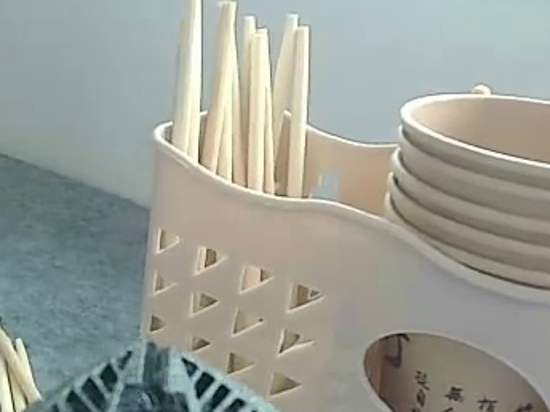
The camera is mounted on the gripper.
> Range to the surface at (518,186)? Answer in a sentence.
The z-distance from the camera to the surface at (518,186) is 17.1 cm.
> distance from camera to the surface at (400,66)? Tell me briefly.
The depth at the surface at (400,66) is 45.8 cm.
> How far back from the lens is the surface at (136,312)? Answer in a sentence.
By my estimate, the surface at (136,312) is 41.2 cm from the camera.
> Tell me which of the surface at (13,331) and the surface at (510,152) sits nearer to the lens. Answer in a sentence.
For the surface at (13,331) versus the surface at (510,152), closer to the camera is the surface at (510,152).
